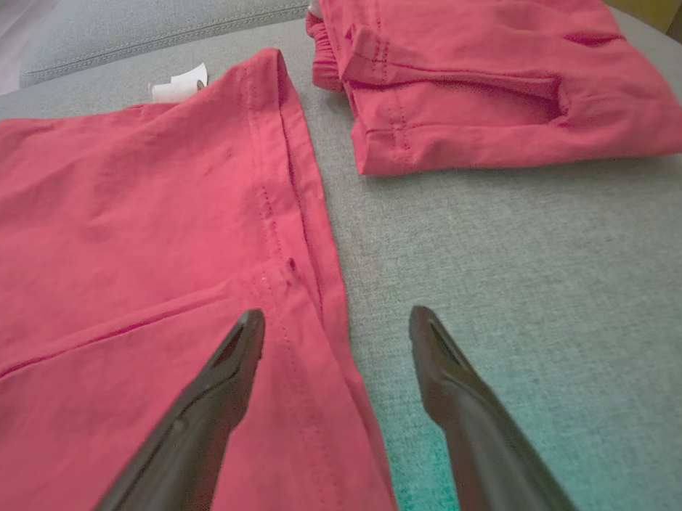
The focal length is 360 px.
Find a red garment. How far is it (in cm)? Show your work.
Position in the image: (493, 82)
Endpoints: (343, 87), (669, 87)
Apparent span = 669 - 343 = 326 px
Actual span ≈ 13.7 cm
Depth = focal length × actual span / apparent span = 360 × 13.7 / 326 = 15.1 cm
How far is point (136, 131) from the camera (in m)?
0.169
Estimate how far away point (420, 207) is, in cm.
14.8
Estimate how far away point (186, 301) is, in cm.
12.6
